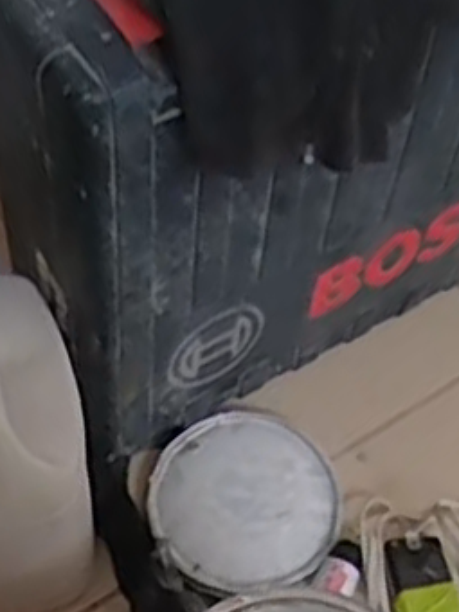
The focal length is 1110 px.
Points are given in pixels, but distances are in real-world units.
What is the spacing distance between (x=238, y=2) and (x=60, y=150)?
12.3cm

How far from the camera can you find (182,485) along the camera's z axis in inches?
34.22

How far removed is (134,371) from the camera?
789 millimetres

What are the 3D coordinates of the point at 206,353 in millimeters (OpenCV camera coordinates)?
(-17, 36, 829)

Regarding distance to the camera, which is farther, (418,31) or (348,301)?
(348,301)

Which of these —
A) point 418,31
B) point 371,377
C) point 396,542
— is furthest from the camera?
point 371,377

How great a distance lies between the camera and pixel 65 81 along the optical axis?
0.583 metres

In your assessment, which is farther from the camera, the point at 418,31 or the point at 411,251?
the point at 411,251

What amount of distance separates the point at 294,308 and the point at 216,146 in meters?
0.258

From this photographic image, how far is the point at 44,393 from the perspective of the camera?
71.0 centimetres

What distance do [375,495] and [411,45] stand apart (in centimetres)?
39.6

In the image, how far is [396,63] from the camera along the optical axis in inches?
25.63

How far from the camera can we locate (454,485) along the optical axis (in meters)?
0.914

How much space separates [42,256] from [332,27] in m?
0.249

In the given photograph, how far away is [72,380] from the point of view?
742mm

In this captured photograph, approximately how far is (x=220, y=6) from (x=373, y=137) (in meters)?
0.127

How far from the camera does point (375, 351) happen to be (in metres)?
0.974

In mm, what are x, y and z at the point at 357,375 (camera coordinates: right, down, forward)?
(110, 60, 958)

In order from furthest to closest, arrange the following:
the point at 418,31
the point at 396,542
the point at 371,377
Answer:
the point at 371,377, the point at 396,542, the point at 418,31

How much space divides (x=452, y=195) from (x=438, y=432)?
0.667ft

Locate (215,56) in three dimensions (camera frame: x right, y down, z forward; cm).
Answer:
(-0.8, -12.9, 60.0)

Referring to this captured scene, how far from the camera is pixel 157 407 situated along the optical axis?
2.766ft
